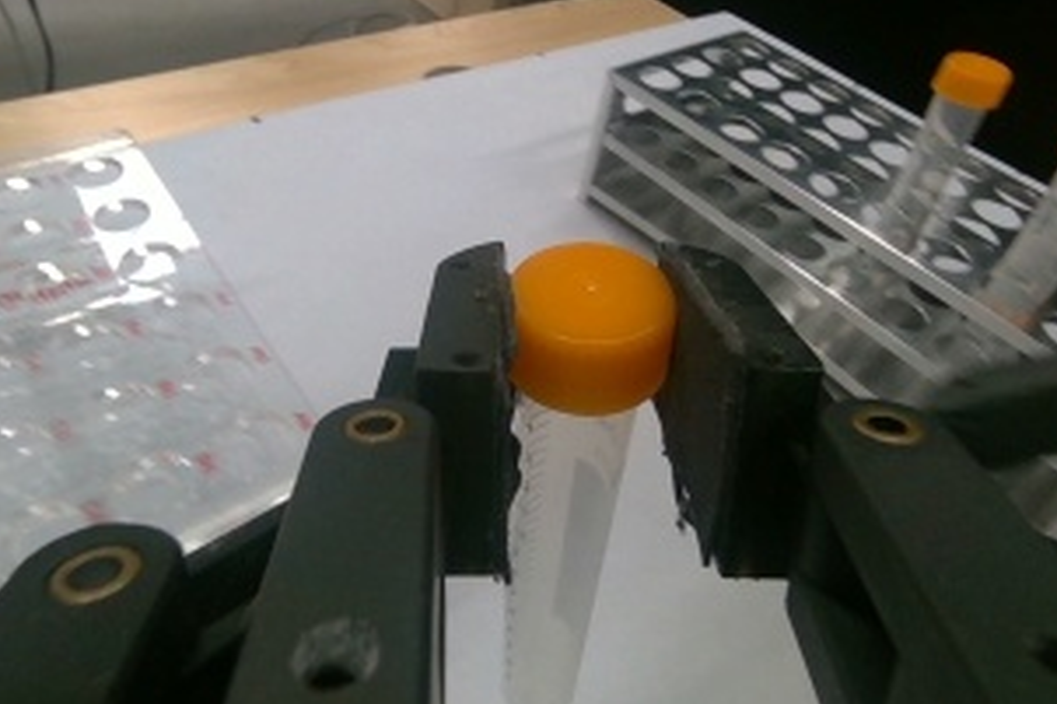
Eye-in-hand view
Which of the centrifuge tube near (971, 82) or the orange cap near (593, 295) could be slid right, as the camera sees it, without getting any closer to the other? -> The centrifuge tube.
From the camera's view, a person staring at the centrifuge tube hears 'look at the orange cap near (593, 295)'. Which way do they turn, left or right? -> Left.
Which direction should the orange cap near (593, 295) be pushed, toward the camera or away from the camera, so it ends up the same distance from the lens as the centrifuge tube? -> Away from the camera.
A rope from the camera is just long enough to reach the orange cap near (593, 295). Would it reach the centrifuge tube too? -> No.
